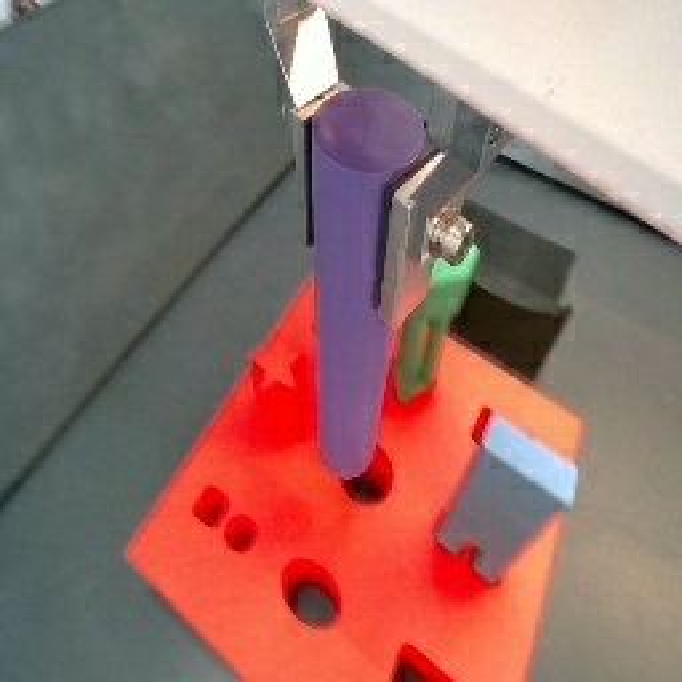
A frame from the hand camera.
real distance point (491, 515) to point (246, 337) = 0.259 m
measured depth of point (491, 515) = 0.211 m
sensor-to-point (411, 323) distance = 0.257 m
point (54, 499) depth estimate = 0.325 m
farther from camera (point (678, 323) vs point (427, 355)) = point (678, 323)
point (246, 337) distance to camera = 0.399 m
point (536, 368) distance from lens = 0.369 m
